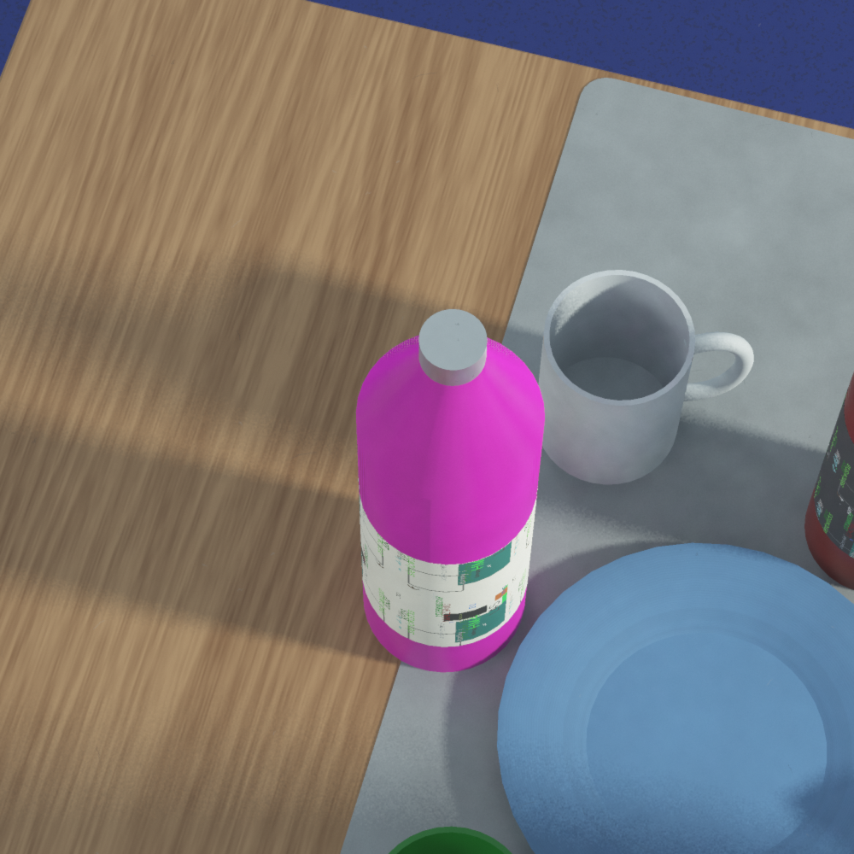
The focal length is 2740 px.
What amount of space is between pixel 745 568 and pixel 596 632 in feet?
0.292

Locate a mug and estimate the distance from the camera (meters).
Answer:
(622, 360), 1.541 meters

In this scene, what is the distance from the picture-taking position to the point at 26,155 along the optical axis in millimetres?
1600

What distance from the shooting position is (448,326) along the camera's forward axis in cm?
120.6

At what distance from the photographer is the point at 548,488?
151.2cm

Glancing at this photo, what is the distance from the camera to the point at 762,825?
1429 mm

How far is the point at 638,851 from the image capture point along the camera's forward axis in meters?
1.420

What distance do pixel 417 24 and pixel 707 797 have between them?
4.208ft

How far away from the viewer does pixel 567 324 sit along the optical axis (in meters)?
1.484

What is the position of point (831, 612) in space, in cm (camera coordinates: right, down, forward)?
(21.7, 9.9, 146.8)

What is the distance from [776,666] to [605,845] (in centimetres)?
13.8

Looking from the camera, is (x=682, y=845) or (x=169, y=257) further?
(x=169, y=257)

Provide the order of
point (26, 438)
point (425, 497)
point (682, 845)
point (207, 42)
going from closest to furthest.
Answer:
point (425, 497) < point (682, 845) < point (26, 438) < point (207, 42)

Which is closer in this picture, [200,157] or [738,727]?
[738,727]

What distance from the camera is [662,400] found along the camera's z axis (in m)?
1.431

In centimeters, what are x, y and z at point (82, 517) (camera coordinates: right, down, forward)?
(-18.9, 5.0, 150.4)

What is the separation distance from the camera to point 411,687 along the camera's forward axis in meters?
1.464

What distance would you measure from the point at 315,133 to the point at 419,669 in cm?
33.8
